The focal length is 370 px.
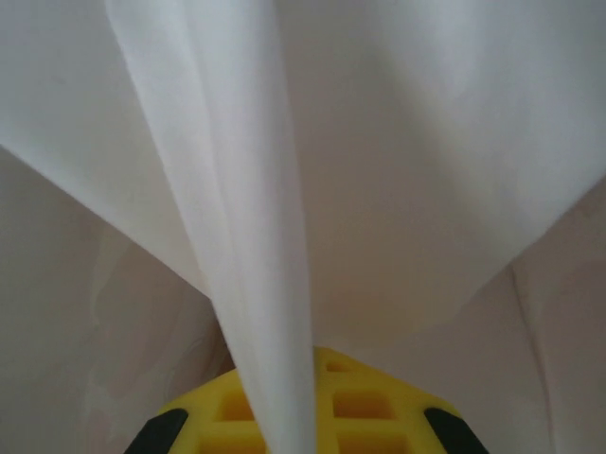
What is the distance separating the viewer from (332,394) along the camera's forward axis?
0.225 ft

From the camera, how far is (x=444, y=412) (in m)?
0.06

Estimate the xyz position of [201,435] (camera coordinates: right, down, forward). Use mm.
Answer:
(-15, 32, 56)

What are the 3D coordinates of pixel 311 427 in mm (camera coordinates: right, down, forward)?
(2, 31, 58)

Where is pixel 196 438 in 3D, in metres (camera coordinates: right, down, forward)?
(-0.015, 0.032, 0.056)

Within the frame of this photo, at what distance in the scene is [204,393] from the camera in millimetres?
68

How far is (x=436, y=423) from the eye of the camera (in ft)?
0.19

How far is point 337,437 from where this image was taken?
0.183 ft

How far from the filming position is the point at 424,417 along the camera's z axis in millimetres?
59

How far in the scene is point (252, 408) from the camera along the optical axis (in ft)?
0.23

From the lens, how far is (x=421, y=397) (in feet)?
0.22

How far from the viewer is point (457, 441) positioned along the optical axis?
0.05m
